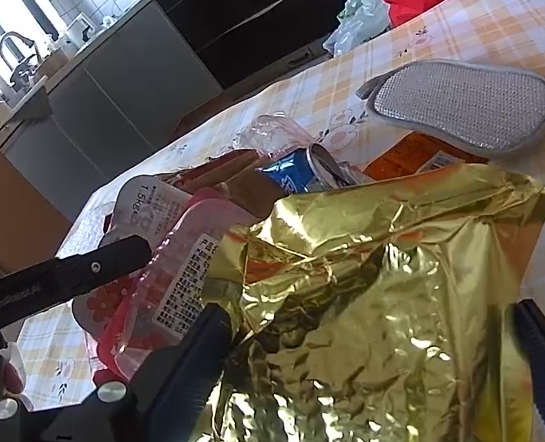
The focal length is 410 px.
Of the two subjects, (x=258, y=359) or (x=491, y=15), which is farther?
(x=491, y=15)

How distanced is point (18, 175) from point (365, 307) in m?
1.532

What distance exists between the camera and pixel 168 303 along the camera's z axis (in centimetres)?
18.9

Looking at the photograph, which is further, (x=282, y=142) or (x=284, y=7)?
(x=284, y=7)

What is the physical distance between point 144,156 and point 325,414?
2073 mm

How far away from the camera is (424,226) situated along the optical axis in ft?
0.396

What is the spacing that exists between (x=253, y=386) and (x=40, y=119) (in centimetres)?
177.8

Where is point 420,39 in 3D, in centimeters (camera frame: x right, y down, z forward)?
(17.3, -22.4, 44.6)

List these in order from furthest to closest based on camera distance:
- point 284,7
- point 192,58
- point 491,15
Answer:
1. point 192,58
2. point 284,7
3. point 491,15

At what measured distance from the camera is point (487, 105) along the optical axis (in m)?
0.266

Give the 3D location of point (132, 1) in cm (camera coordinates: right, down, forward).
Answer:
(-103.8, -143.8, 241.8)

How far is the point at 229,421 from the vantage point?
11.8cm

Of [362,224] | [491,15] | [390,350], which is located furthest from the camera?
[491,15]

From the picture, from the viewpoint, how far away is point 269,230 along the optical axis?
0.494 feet

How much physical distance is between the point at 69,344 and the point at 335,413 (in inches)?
19.89

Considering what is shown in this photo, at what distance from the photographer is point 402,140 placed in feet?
1.027

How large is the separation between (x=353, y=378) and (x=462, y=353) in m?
0.031

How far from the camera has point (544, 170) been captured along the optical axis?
0.225 metres

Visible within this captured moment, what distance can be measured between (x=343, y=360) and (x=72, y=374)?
457 mm

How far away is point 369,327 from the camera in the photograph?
0.110 meters

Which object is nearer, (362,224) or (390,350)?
(390,350)

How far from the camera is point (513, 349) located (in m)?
0.092

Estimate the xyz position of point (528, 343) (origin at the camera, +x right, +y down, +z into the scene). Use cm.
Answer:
(6.4, 3.3, 8.8)
